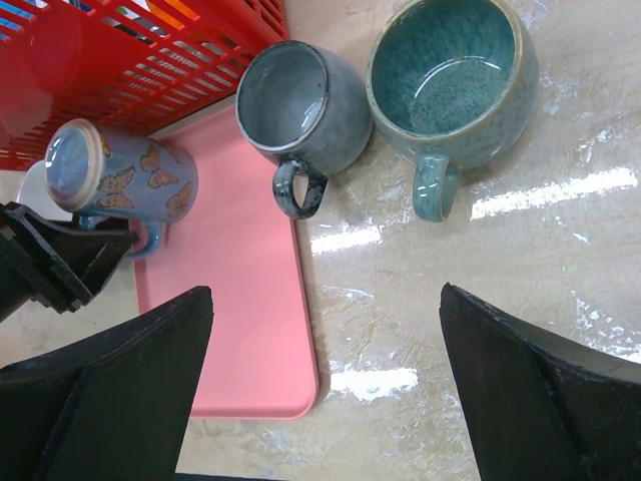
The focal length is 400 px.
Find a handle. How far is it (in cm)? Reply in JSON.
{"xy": [290, 167], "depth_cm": 28.6}
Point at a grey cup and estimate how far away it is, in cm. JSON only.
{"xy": [303, 114], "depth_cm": 35.0}
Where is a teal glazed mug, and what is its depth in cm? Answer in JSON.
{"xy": [453, 77], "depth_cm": 29.7}
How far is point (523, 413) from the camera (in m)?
0.085
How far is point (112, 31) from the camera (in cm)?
26.8
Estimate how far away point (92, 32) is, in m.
0.265
